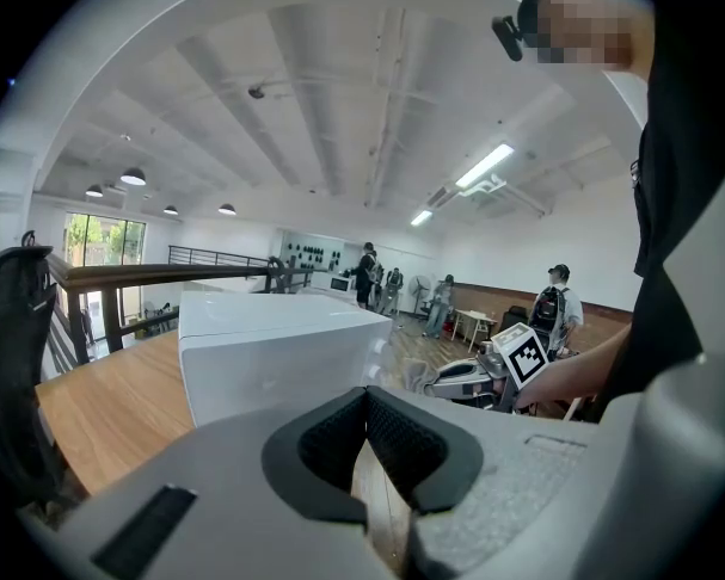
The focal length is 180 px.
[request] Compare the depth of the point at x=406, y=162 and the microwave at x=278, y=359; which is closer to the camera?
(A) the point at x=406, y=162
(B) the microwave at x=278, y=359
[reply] B
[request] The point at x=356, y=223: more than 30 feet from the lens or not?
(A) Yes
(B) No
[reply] B
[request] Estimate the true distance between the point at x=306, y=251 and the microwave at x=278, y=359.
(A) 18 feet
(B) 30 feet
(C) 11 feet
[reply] A
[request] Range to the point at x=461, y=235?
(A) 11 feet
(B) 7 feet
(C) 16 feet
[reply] C
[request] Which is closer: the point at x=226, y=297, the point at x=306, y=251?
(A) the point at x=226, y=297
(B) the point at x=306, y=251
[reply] A
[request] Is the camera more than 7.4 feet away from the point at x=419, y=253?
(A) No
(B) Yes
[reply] B
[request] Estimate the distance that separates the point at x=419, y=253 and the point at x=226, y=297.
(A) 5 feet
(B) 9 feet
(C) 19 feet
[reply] C
